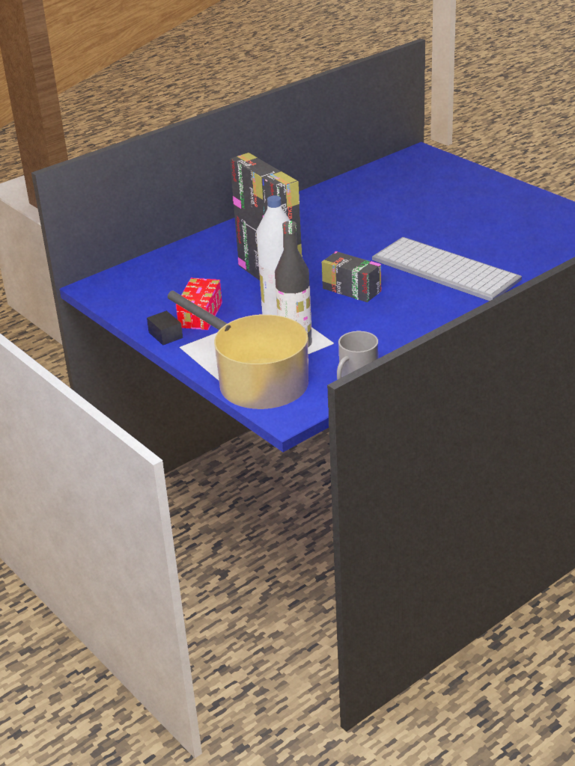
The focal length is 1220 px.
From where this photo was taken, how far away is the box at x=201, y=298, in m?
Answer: 2.86
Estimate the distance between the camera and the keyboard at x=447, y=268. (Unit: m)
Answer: 3.02
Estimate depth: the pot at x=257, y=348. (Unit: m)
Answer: 2.73
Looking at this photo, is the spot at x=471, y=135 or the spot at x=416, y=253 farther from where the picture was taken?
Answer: spot at x=471, y=135
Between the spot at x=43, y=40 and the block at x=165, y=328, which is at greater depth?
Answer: spot at x=43, y=40
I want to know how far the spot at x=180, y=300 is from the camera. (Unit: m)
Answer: 2.71
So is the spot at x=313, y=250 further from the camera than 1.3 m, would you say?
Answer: Yes
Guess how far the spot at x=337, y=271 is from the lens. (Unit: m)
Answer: 2.94
